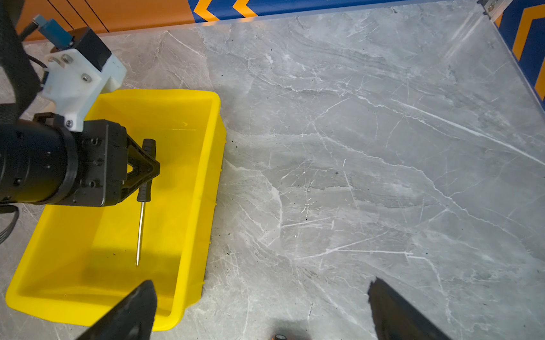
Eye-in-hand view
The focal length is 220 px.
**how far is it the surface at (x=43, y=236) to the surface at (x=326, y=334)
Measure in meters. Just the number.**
0.322

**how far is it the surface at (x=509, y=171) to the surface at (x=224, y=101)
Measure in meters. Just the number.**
0.410

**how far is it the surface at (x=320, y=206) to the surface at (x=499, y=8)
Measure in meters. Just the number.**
0.522

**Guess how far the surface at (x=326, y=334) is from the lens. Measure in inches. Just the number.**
9.4

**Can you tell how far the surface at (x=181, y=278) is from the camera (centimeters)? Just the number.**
19.6

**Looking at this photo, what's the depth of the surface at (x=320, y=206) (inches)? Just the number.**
11.4

